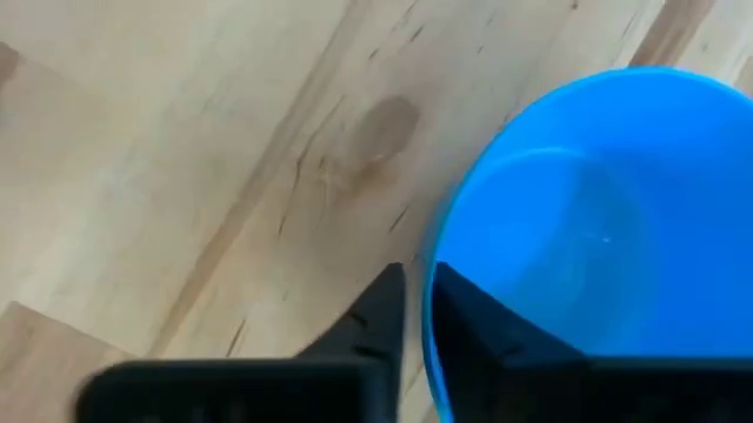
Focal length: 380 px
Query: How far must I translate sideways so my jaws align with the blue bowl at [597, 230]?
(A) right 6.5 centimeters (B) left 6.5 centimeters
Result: A
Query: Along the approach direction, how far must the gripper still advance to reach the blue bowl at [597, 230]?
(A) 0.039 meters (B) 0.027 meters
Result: B
